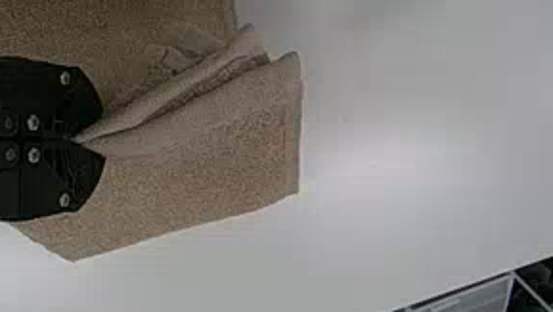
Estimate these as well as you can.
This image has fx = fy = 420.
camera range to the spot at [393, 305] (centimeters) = 51.2
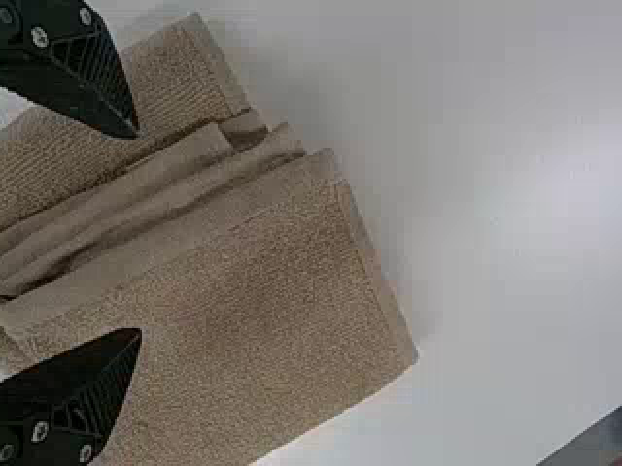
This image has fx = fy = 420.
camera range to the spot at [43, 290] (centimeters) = 17.6
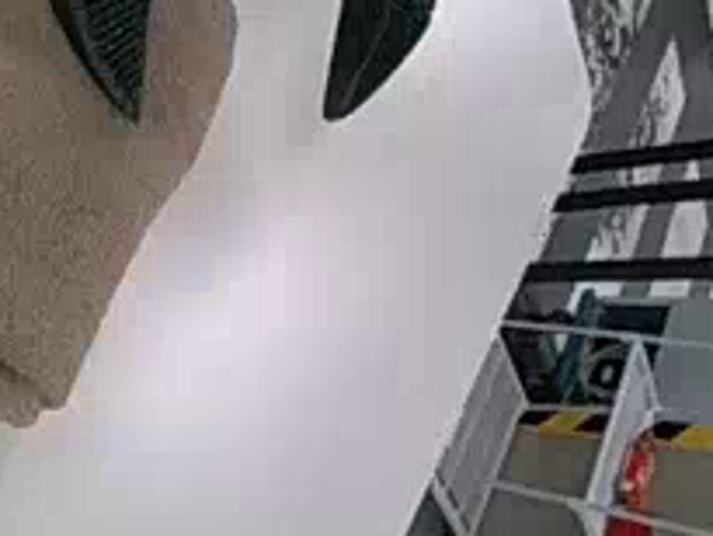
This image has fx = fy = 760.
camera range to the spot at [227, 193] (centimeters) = 37.3
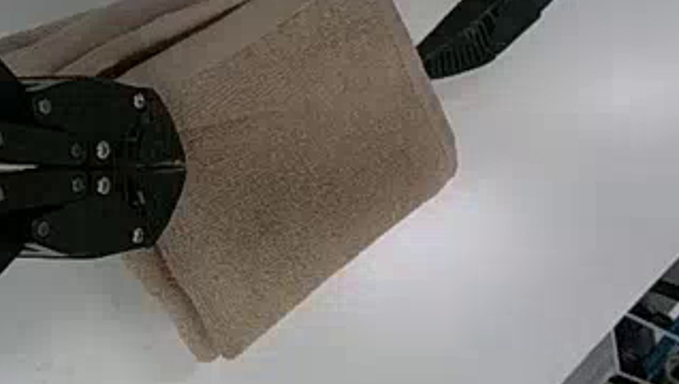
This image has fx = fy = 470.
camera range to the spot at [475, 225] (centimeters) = 39.2
